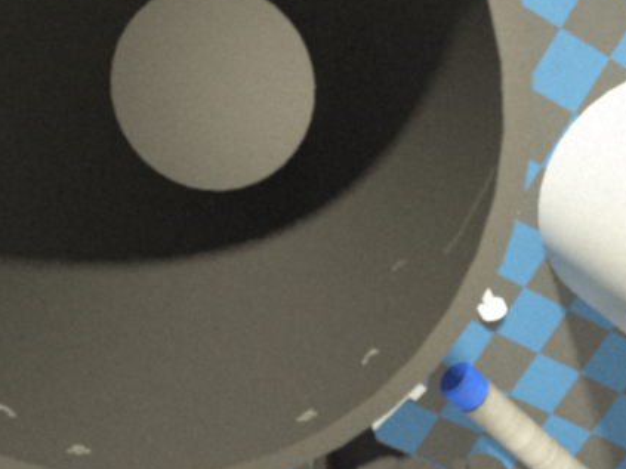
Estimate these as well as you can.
A string stretched from the cup seen at column 165, row 213 to the marker seen at column 526, row 438 would measure 0.125 m.
In camera coordinates, the spot at pixel column 241, row 348 has a depth of 0.091 m.
The Euclidean distance from the spot at pixel column 185, row 201 to the bolt seen at column 492, row 306 measures 0.092 m.
